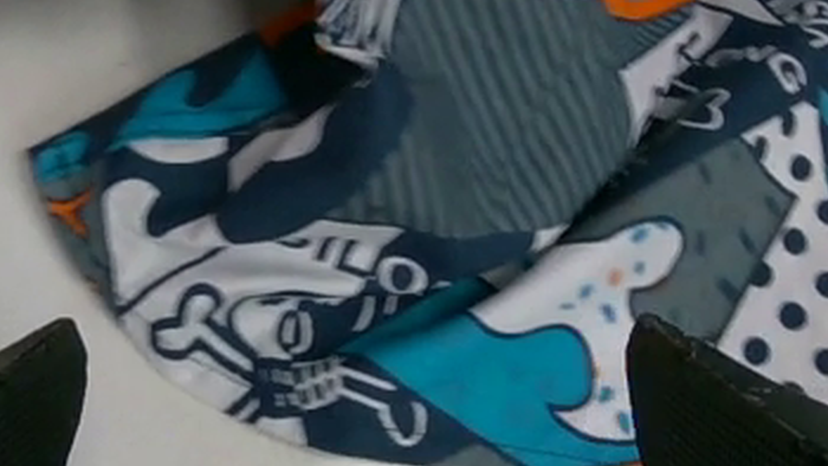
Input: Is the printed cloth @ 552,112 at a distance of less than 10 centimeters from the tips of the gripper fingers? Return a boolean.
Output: false
